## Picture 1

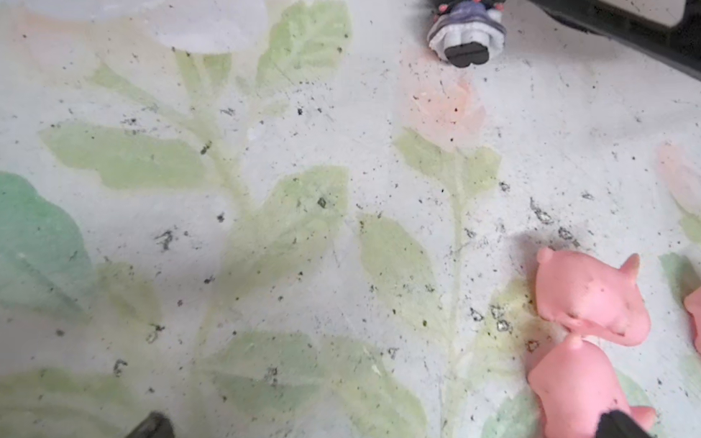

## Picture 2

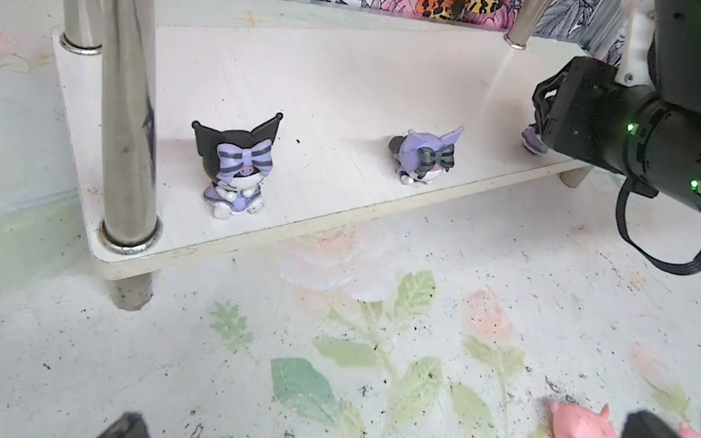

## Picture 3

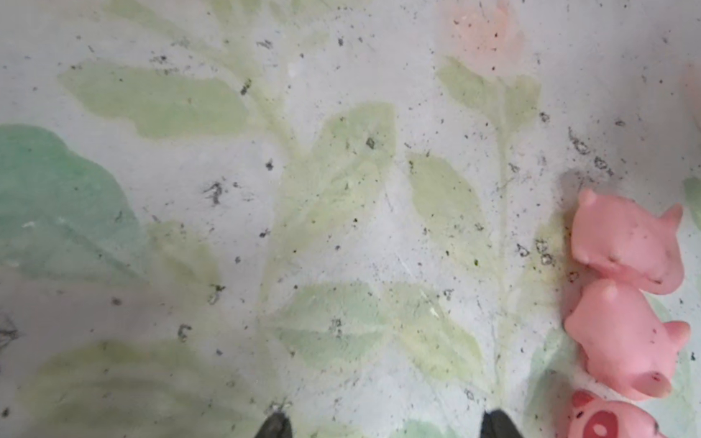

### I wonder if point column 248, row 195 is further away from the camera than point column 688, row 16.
Nope

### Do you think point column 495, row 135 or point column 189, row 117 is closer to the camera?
Point column 189, row 117

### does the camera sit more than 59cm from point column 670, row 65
Nope

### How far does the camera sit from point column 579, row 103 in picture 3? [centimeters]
About 20.9cm

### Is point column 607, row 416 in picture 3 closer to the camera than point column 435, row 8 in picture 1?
Yep

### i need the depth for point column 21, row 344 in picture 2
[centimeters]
About 29.4cm

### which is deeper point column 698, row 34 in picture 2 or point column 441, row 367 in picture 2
Point column 441, row 367 in picture 2

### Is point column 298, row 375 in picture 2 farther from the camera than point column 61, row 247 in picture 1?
Yep

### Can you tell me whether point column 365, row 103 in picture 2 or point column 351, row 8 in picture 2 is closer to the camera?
Point column 365, row 103 in picture 2

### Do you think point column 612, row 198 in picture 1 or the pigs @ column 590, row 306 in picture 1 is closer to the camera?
The pigs @ column 590, row 306 in picture 1

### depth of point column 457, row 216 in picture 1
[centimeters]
About 19.8cm

